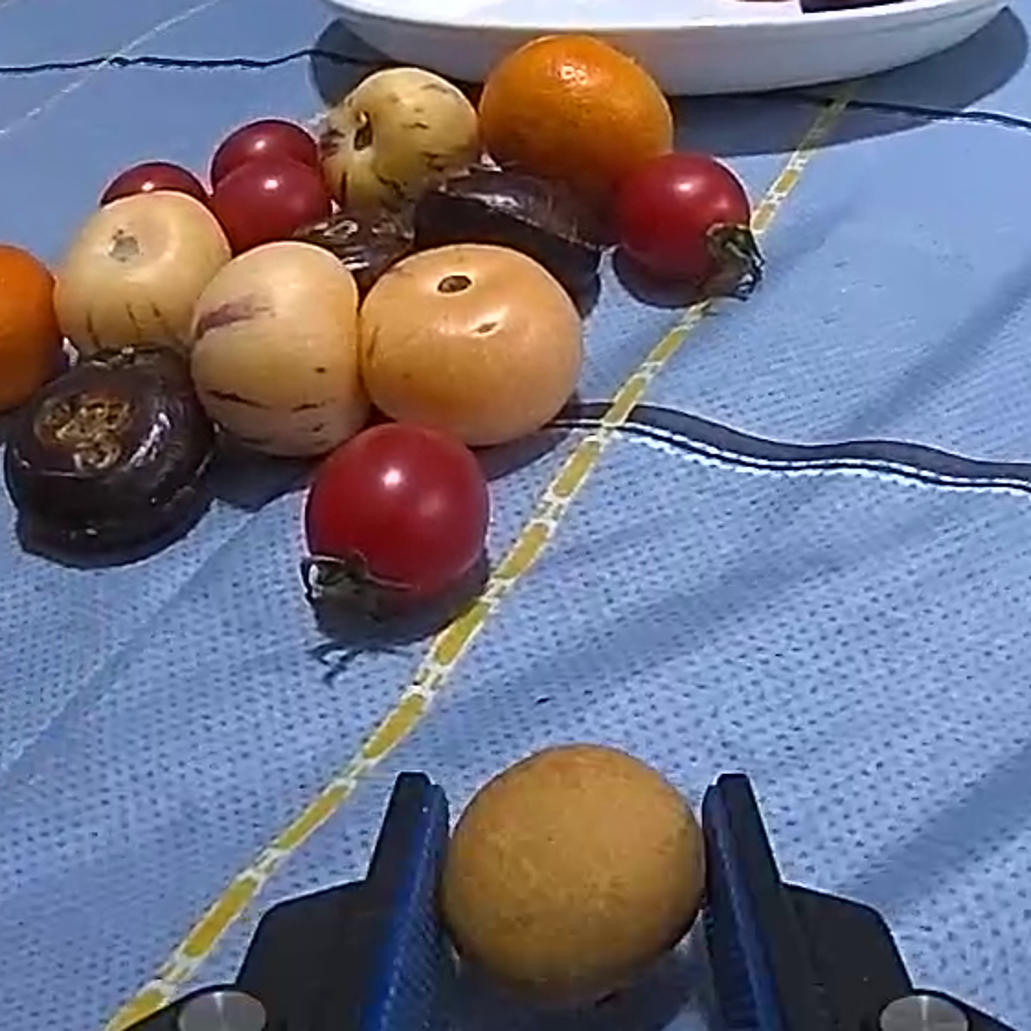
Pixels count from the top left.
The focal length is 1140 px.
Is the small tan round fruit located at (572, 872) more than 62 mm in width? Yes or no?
no
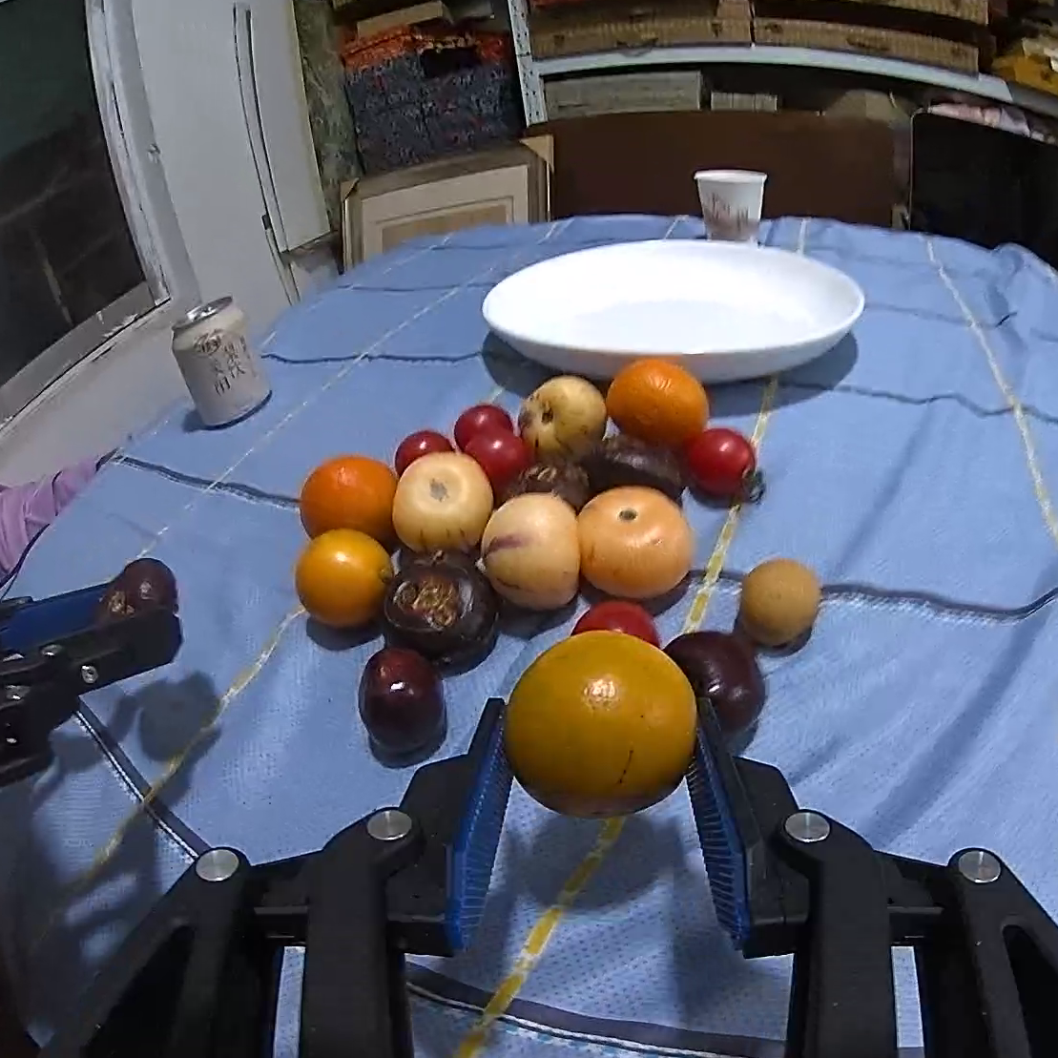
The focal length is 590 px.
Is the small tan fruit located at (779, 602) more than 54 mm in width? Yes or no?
no
